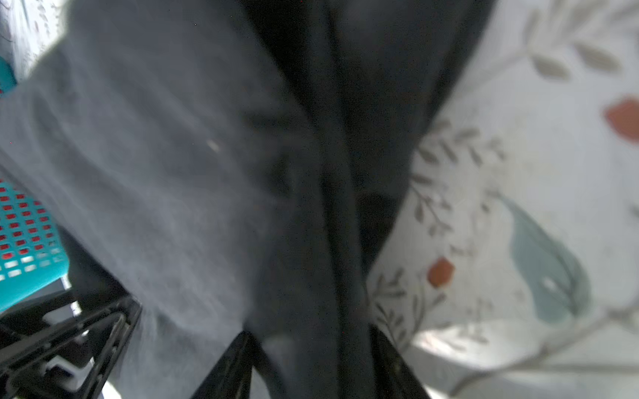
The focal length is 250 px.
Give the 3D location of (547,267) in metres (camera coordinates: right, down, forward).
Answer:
(0.056, 0.016, 0.063)

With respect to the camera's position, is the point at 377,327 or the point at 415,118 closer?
the point at 415,118

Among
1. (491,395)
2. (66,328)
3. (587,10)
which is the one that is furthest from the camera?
(66,328)

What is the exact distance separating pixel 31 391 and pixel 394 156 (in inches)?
8.74

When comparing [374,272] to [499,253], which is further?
[374,272]

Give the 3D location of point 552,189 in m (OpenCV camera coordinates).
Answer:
(0.053, -0.002, 0.059)

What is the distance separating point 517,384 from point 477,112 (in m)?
0.072

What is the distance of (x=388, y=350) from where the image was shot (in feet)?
0.269

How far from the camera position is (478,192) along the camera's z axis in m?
0.067

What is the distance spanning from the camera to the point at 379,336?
89mm

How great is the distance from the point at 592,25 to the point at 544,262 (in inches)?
1.88

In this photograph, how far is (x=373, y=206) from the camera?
0.082 m

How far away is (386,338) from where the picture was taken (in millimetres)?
87

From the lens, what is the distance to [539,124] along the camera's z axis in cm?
5.8

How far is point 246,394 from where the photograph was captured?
0.075m

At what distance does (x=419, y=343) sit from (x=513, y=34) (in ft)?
0.281

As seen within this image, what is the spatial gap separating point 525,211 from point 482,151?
0.056 ft

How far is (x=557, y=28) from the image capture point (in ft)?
0.175

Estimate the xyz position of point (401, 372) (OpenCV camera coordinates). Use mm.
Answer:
(23, 47, 73)

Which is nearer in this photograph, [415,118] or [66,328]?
[415,118]

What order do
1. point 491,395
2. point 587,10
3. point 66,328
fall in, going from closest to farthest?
point 587,10 < point 491,395 < point 66,328

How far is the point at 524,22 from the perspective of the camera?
0.056 meters

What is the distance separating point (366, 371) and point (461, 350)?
0.031 m
